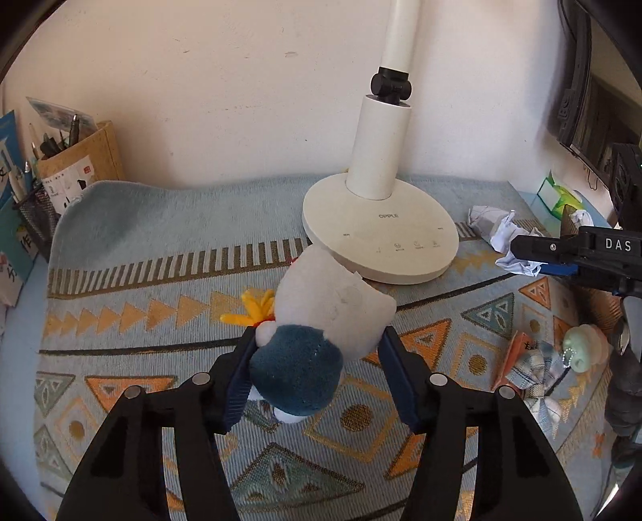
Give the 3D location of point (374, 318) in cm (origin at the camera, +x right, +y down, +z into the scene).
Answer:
(2.4, 2.2, 10.5)

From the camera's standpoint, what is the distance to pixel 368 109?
0.178m

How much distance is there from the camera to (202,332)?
149 millimetres

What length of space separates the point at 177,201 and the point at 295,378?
0.241 m

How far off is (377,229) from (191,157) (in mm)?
213

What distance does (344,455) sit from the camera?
10.7cm

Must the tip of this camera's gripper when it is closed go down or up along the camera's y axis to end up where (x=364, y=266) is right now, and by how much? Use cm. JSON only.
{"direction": "up", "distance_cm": 3.6}

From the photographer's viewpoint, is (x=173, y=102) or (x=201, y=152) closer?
(x=173, y=102)

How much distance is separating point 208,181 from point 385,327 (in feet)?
0.834

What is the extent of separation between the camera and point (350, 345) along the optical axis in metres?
0.096

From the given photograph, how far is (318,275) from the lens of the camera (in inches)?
4.12

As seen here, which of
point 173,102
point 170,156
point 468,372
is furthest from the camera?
point 170,156

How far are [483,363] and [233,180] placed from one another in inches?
12.22

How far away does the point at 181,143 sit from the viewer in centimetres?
21.4

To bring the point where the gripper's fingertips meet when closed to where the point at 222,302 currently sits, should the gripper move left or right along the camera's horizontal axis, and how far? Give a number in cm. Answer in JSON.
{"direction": "left", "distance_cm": 6.8}

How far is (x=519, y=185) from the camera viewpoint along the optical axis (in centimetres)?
38.0

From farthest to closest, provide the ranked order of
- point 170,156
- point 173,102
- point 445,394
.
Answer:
point 170,156 > point 173,102 > point 445,394

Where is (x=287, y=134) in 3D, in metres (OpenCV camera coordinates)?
(-0.033, -0.147, 0.242)

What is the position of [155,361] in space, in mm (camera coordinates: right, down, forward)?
(-109, 62, 130)

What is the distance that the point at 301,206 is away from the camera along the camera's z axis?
0.243 m

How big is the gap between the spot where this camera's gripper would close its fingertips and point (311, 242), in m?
0.100

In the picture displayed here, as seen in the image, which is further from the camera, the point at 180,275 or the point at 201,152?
the point at 201,152

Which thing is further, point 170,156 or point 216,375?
point 170,156

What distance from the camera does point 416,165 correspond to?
1.018 ft

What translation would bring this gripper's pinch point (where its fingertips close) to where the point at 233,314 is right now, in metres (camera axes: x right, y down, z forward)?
(-0.056, -0.003, 0.024)

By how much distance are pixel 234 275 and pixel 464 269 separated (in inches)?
8.18

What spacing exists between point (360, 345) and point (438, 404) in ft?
0.145
